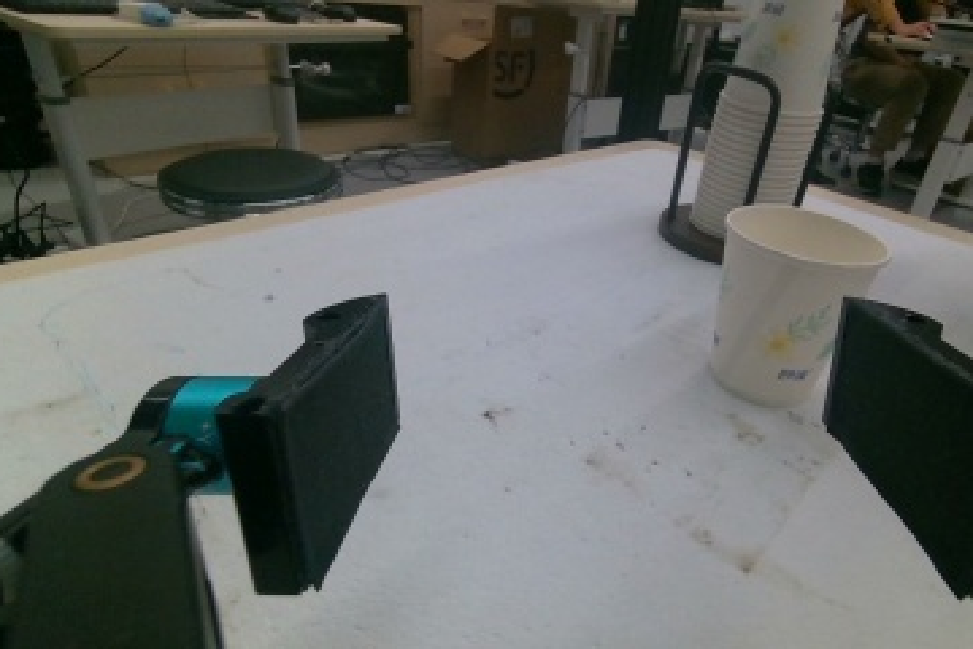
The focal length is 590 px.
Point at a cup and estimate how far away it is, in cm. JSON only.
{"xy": [804, 260], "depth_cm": 24.1}
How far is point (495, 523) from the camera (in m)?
0.210
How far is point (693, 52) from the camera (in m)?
2.901
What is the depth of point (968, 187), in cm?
283.4
